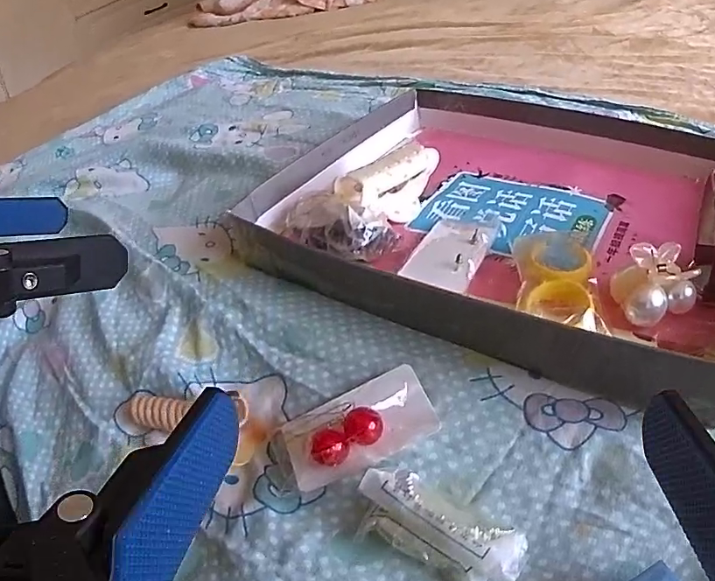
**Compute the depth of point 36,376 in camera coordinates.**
approximately 321 millimeters

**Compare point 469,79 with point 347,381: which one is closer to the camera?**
point 347,381

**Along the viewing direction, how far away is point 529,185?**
approximately 364 millimeters

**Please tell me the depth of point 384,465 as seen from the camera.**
approximately 230 millimeters

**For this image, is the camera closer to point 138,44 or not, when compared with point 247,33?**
nope

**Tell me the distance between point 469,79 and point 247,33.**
approximately 561 millimeters

